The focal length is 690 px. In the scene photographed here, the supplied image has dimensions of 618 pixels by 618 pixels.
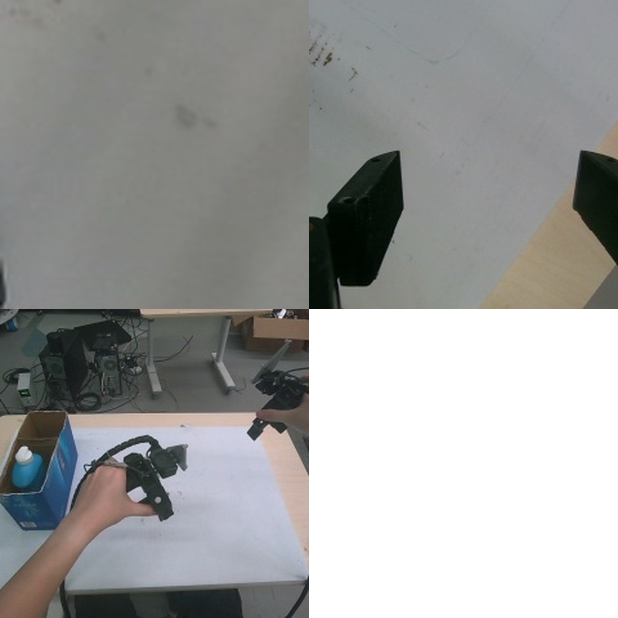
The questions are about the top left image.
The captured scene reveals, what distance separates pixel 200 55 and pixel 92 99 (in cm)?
4.4

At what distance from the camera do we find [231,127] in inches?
10.03

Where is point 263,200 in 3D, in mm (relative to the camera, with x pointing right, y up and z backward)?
(41, -17, -257)

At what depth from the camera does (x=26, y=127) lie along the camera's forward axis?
27.1 centimetres

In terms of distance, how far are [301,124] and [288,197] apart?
28 millimetres

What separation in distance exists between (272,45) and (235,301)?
99 mm

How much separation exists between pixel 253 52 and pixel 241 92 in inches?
0.62

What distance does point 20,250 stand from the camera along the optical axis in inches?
10.98

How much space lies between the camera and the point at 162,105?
25.9 cm

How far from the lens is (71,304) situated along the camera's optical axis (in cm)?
27.8

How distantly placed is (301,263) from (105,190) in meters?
0.080

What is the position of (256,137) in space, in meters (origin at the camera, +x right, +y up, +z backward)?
(0.039, 0.006, -0.253)

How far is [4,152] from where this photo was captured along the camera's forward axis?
274 mm

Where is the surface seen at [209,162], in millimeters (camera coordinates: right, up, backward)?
(21, -3, -258)

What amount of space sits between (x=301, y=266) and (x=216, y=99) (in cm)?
7.1

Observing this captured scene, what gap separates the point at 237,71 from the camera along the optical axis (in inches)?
9.89

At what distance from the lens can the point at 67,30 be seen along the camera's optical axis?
0.262m

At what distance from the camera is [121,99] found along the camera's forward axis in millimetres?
262
